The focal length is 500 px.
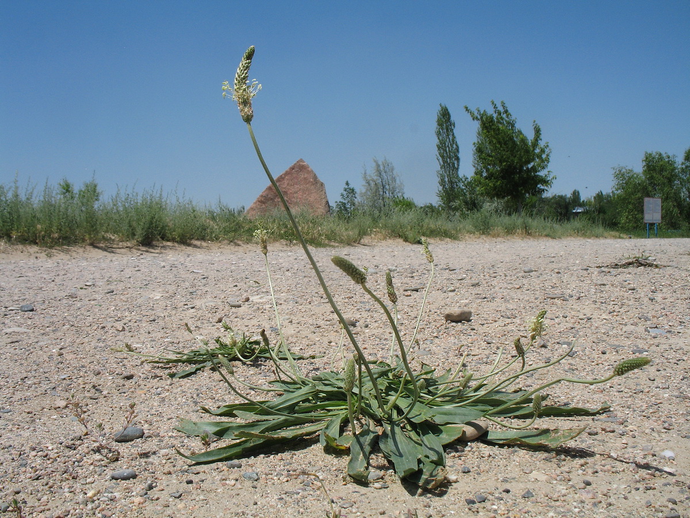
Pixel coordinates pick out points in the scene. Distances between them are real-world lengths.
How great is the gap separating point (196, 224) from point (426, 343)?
592 centimetres

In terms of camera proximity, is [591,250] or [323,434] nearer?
[323,434]

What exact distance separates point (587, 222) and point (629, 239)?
4.19m

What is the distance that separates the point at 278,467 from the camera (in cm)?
161

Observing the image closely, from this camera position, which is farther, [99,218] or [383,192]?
[383,192]

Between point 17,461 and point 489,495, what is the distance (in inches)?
58.5

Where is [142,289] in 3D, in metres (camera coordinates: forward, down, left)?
(4.07, 0.24, 1.64)

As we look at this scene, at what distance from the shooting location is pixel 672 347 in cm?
259

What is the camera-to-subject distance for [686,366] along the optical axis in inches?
92.8

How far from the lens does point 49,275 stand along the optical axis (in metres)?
4.58

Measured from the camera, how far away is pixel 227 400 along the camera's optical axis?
2178 mm

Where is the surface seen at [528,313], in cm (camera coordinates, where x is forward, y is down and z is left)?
(326, 35, -119)

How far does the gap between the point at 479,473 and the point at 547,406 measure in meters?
0.45

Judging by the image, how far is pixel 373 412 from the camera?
5.66ft

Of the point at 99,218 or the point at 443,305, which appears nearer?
the point at 443,305

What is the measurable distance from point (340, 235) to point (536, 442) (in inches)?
283

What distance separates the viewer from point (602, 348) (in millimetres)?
2646

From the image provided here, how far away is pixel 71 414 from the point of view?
2.08m

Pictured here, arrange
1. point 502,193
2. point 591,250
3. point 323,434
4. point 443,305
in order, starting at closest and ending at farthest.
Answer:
point 323,434 → point 443,305 → point 591,250 → point 502,193

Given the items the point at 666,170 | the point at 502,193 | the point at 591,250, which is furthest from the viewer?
the point at 666,170

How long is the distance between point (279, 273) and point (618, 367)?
354cm

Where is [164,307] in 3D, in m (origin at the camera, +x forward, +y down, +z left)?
(3.61, 0.35, 1.29)

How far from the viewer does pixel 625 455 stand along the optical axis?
1613 mm
